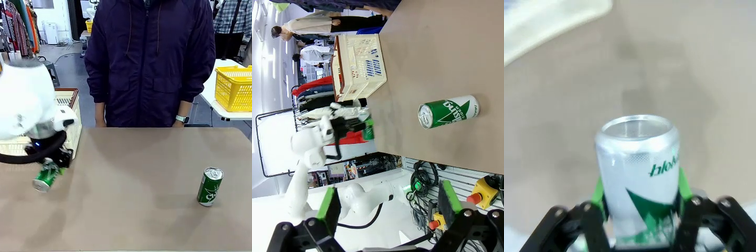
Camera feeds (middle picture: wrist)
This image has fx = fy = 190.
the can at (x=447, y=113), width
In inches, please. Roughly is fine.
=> ~2 inches
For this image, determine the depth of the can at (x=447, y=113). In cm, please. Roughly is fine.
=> ~36 centimeters
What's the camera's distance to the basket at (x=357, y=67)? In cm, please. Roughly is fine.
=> ~80 centimeters
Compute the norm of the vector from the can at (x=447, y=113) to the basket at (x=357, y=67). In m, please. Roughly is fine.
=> ~0.57 meters
